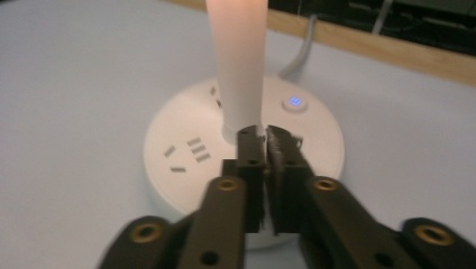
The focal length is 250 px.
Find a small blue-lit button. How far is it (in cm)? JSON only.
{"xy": [294, 103], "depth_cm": 15.7}
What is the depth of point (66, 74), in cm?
24.2
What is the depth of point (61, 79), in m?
0.238
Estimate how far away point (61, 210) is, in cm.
14.6
